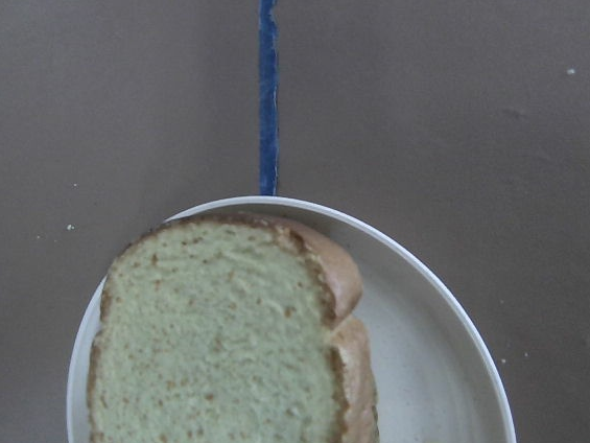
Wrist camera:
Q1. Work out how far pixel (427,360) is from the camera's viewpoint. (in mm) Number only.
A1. 201

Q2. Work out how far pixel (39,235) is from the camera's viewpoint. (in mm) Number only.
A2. 281

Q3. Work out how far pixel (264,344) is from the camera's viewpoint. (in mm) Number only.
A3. 145

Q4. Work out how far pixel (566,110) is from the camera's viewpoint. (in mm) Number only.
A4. 193

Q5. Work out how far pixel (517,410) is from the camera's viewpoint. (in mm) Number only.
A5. 195

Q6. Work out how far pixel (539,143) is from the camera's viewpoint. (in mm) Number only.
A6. 196

